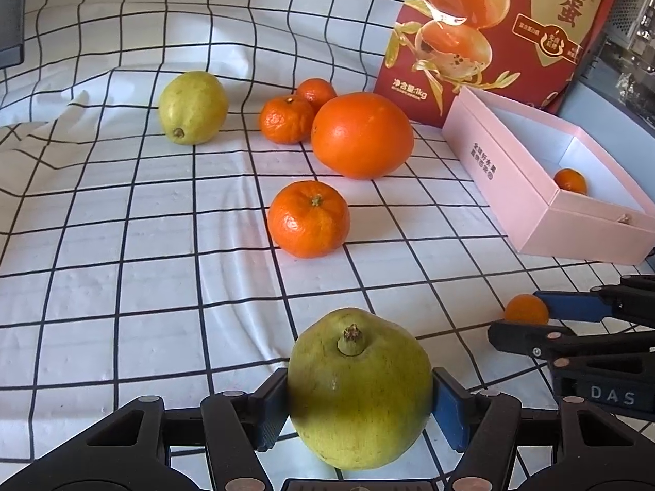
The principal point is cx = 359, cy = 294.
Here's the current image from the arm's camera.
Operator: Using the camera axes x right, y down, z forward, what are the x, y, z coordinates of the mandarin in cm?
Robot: [-2.7, -3.5, 20.9]
